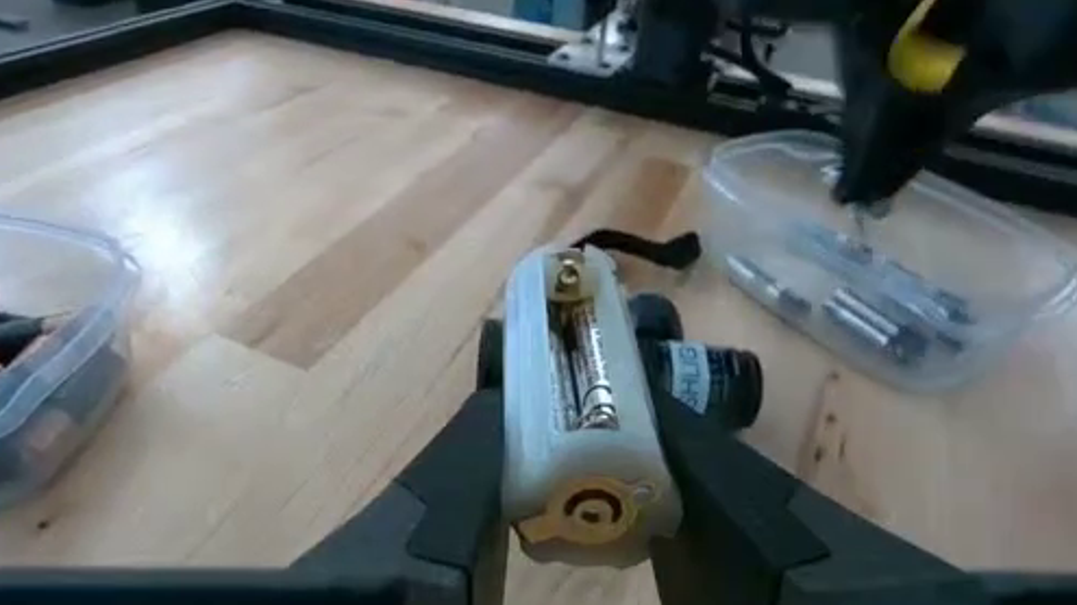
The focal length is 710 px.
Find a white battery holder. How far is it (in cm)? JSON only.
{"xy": [575, 403], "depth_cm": 9.5}
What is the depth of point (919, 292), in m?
0.296
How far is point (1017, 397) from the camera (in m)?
0.279
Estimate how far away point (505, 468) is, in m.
0.089
